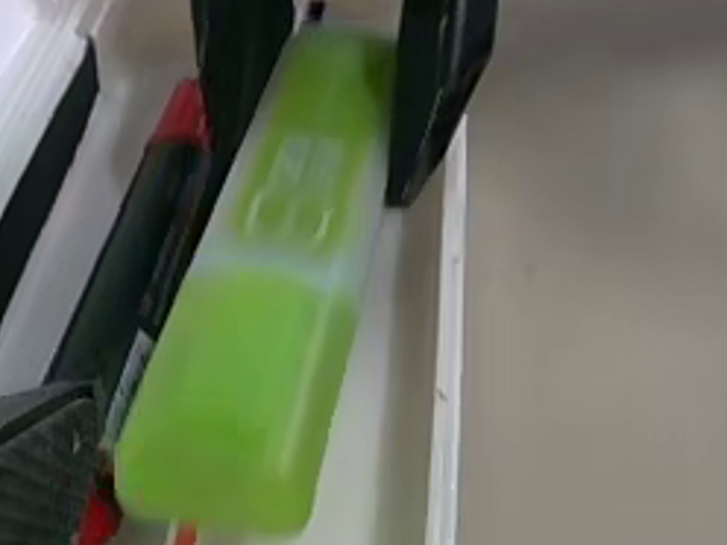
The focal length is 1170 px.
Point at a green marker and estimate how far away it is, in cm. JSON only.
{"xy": [221, 449], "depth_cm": 15.3}
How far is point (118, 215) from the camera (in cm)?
21.2
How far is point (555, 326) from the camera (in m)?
0.213
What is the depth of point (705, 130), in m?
0.257
